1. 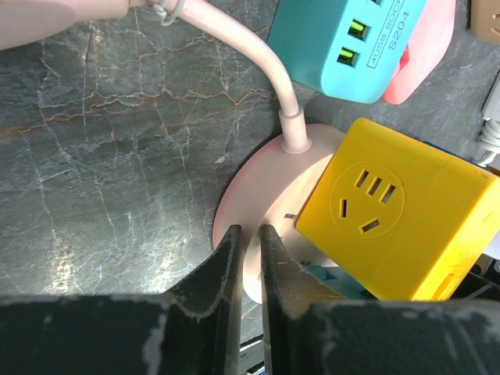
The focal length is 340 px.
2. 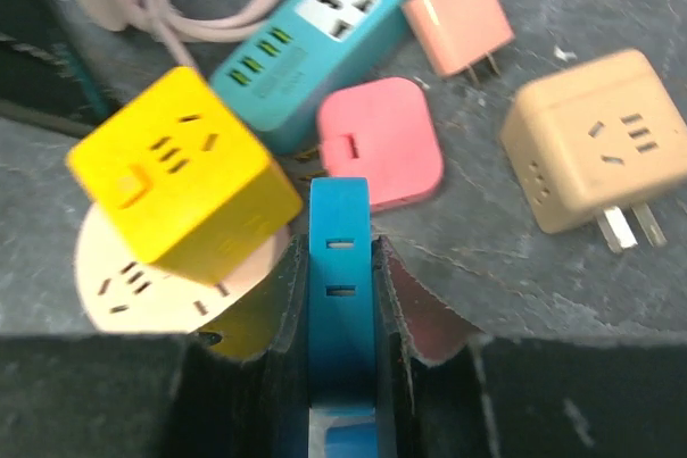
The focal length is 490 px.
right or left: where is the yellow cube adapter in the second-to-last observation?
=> Right.
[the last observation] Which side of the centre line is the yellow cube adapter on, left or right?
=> Left.
